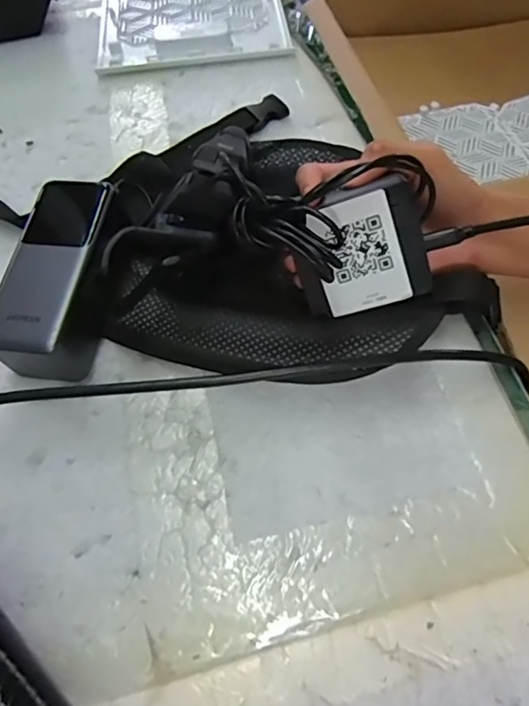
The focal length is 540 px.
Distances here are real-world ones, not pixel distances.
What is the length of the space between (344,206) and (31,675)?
0.926ft

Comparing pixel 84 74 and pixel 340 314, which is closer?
pixel 340 314

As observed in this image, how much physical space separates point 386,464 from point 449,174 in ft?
0.599

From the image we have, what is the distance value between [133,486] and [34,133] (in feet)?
1.167

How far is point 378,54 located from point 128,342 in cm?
58.9

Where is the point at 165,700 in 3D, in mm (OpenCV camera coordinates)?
(-47, 164, 265)

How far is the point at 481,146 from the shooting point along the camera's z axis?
23.30 inches

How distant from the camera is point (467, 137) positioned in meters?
0.601

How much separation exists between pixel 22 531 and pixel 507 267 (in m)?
0.353

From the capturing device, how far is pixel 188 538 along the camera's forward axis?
308 millimetres

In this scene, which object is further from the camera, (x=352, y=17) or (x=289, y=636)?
(x=352, y=17)

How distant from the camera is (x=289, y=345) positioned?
13.67 inches

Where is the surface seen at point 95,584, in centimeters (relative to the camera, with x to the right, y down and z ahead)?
(-9.2, 12.6, 30.1)

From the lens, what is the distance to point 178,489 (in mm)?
322

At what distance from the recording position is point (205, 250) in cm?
32.3

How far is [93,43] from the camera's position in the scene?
0.568m

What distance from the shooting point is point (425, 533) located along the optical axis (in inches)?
11.79

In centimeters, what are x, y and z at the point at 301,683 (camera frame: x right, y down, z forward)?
(1.8, 15.5, 26.3)

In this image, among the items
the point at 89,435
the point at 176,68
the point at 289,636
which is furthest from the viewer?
the point at 176,68

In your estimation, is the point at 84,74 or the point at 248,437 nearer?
the point at 248,437

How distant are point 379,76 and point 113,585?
69.2 centimetres

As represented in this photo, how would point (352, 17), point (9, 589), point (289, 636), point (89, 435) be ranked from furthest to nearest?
1. point (352, 17)
2. point (89, 435)
3. point (9, 589)
4. point (289, 636)

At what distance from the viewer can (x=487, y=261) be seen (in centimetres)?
36.8
